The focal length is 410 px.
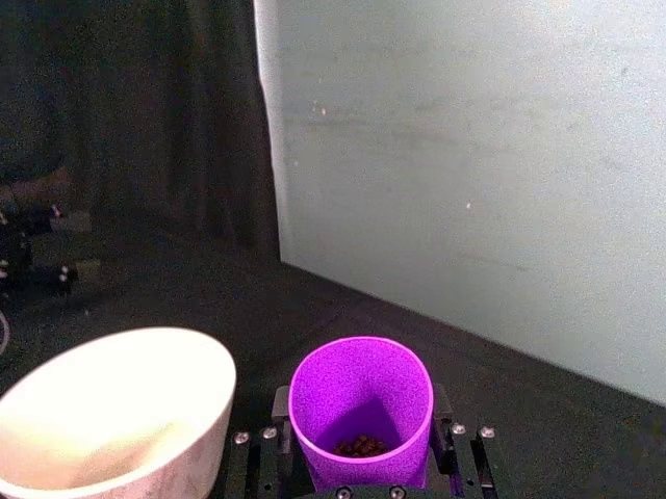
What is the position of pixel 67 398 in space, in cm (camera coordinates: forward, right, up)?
(26.6, -17.4, -9.7)

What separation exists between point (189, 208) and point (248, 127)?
0.726ft

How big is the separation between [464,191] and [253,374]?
0.478m

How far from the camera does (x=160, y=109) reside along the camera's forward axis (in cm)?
81.5

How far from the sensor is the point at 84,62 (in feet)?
2.351

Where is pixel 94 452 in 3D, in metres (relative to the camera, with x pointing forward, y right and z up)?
(0.274, -0.161, -0.137)

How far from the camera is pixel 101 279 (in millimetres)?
542

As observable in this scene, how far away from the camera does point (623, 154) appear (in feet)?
1.740

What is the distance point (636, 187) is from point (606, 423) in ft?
1.183

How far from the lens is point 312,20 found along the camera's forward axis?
2.537ft

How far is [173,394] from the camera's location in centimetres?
29.8

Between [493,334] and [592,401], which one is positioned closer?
[592,401]

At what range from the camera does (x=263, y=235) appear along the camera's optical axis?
99.8 cm

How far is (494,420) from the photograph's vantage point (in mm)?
318

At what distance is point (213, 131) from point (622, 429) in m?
0.841

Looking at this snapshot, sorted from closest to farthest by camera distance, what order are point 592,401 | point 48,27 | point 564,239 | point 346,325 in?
point 592,401 < point 346,325 < point 564,239 < point 48,27

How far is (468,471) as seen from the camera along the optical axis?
0.127 metres

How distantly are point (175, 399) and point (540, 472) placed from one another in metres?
0.262

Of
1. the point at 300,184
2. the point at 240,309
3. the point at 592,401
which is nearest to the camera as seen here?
the point at 592,401

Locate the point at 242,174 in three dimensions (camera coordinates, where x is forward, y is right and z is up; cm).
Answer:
(92.9, -20.2, 17.3)

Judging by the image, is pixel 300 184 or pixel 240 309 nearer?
pixel 240 309

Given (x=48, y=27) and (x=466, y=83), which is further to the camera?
(x=48, y=27)

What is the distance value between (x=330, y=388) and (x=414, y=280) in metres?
0.662
